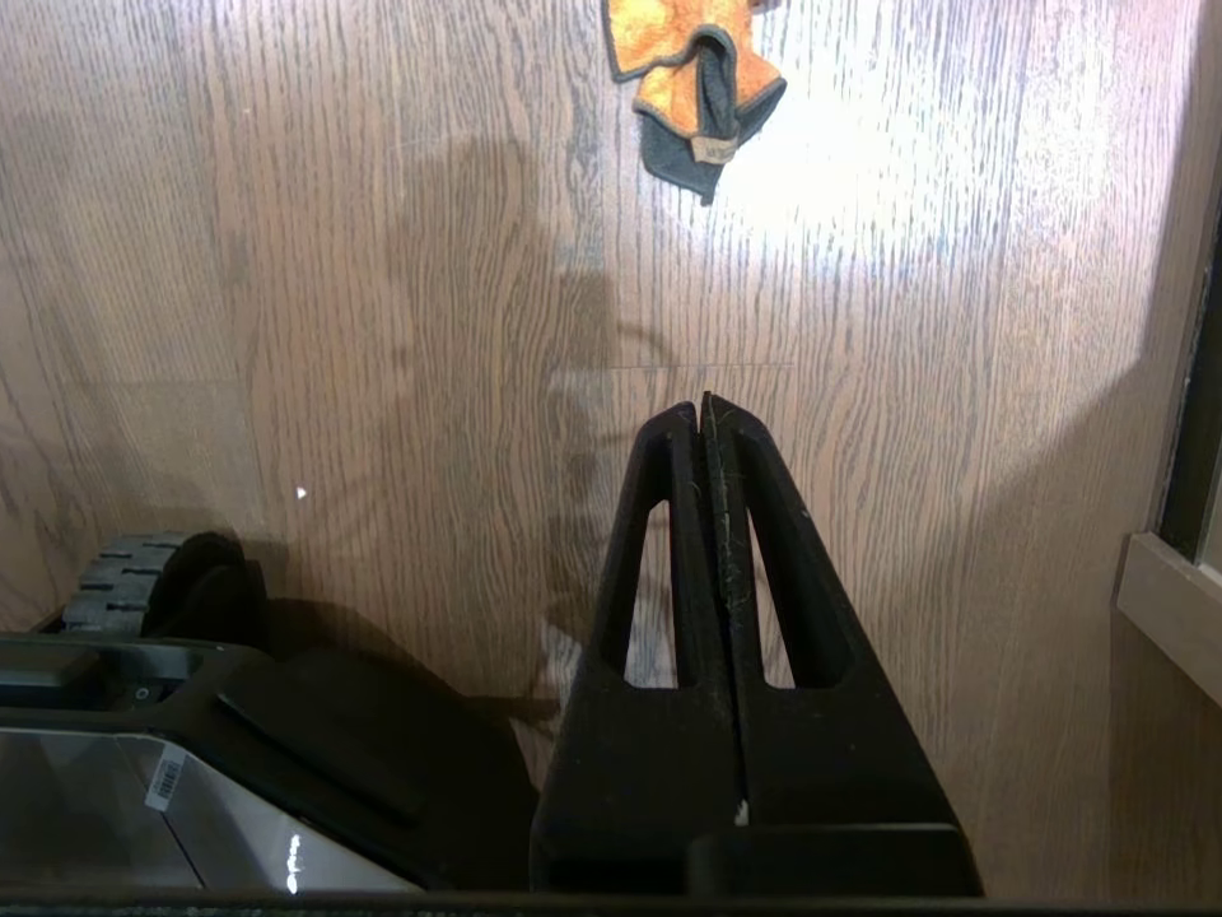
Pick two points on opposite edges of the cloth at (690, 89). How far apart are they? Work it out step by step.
Actual size: about 8.3 cm
Opposite edges: (634, 109), (769, 63)
Size in the image = sqrt((769 - 634)^2 + (109 - 63)^2) = 143 px
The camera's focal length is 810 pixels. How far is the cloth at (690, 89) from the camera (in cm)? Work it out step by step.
Distance = focal length * actual size / size in the image = 810 * 8.3 / 143 = 47.0 cm
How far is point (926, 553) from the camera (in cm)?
57.8
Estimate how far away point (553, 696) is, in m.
0.621
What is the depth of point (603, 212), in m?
0.508
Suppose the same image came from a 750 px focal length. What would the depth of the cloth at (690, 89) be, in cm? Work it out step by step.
Distance = focal length * actual size / size in the image = 750 * 8.3 / 143 = 43.5 cm
